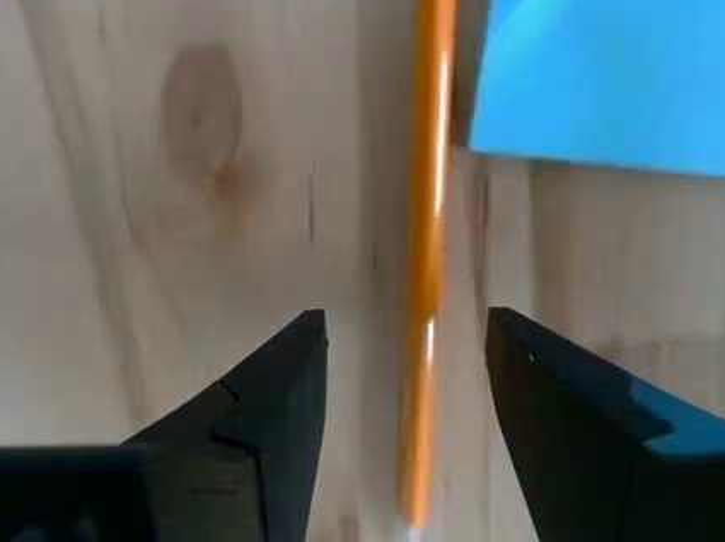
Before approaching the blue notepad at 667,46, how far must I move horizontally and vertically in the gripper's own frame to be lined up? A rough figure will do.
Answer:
5 centimetres right / 5 centimetres up
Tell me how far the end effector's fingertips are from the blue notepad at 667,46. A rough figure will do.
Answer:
7 centimetres
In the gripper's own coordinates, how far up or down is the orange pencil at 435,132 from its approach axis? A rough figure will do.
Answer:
4 centimetres up
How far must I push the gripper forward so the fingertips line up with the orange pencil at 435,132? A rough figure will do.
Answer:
1 centimetre
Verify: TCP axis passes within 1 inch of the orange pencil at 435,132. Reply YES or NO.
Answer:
NO
